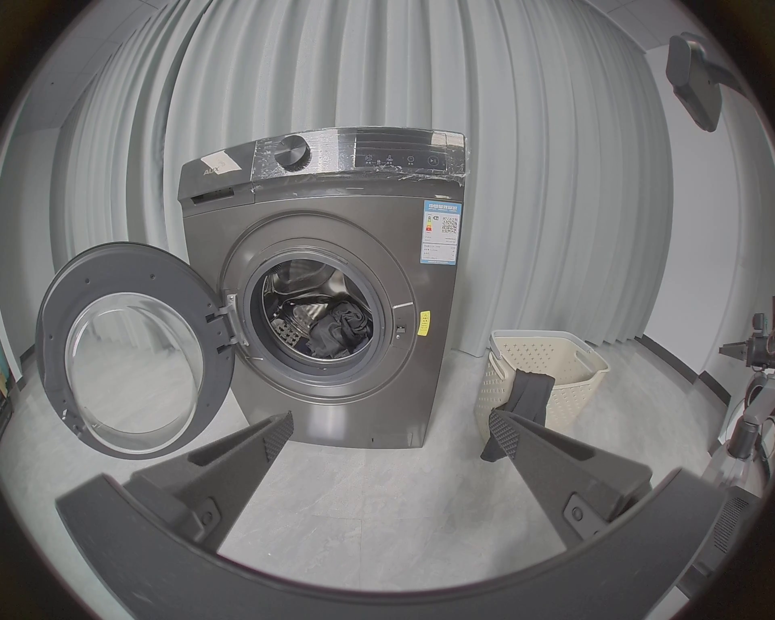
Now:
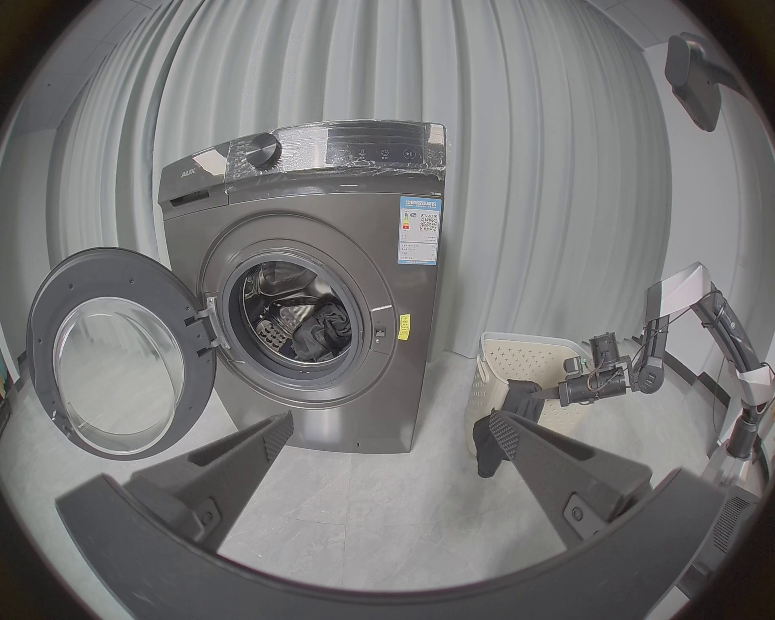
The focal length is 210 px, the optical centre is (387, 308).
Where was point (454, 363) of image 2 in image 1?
[461, 362]
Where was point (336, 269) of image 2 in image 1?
[361, 268]
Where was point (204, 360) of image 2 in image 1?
[223, 357]
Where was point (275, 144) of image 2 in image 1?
[305, 146]
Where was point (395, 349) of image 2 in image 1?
[414, 344]
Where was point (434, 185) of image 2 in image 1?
[455, 190]
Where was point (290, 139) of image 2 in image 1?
[318, 142]
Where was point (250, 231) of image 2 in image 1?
[275, 230]
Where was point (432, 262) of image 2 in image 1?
[452, 262]
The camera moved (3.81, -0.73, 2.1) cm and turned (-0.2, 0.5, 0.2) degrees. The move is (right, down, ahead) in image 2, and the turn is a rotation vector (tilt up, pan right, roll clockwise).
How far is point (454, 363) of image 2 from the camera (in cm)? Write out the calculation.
In image 1: (461, 362)
Lens distortion: small
With the camera's turn undone = (461, 362) rotated by (0.2, -0.5, -0.2) degrees = (459, 361)
Shift in x = 459 - 454 = 5 px, too small to triangulate
Depth ≈ 105.2 cm
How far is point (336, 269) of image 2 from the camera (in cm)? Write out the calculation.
In image 1: (361, 268)
Lens distortion: small
With the camera's turn undone = (361, 268) rotated by (0.2, -0.5, -0.2) degrees = (359, 267)
Shift in x = 359 - 336 = 23 px
Pixels from centre = 359 - 387 = -28 px
Depth = (focal length * move right - pixels from centre * move ahead) / shift = (210 * 3.81 - (-28) * 2.1) / 23 = (800.1 - (-58.8)) / 23 = 858.9 / 23 = 37.3 cm
